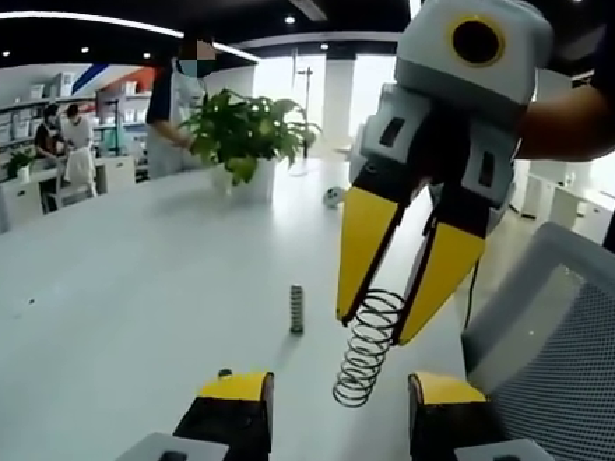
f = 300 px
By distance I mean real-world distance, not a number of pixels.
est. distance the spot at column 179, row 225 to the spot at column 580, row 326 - 73 centimetres
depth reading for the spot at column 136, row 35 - 371 centimetres
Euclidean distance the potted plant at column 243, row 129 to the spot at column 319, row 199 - 32 centimetres
